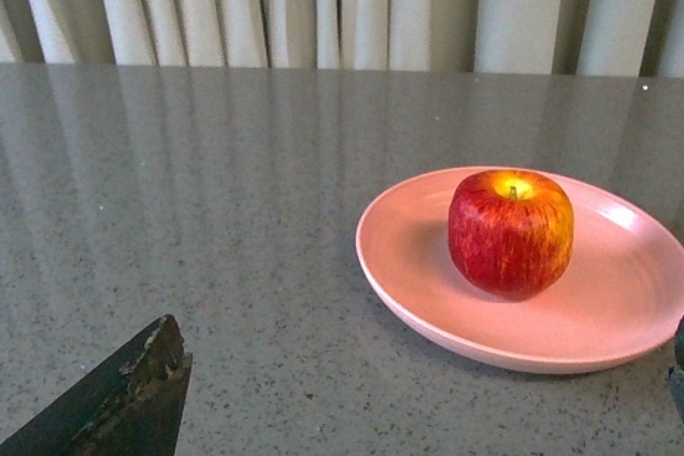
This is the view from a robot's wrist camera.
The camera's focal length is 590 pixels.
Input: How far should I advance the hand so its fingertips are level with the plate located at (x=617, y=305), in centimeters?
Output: 18.2 centimeters.
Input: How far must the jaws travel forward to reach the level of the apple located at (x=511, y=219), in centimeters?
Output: The apple located at (x=511, y=219) is 17.9 centimeters ahead.
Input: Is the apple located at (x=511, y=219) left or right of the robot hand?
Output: Right, that's it.
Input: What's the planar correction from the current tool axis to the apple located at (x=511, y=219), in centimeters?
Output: The sideways and vertical offset from the gripper's axis to the apple located at (x=511, y=219) is 6.6 centimeters to the right and 9.1 centimeters down.
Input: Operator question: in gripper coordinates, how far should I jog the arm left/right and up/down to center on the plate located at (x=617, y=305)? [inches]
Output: You'd move 5.3 inches to the right and 5.9 inches down.
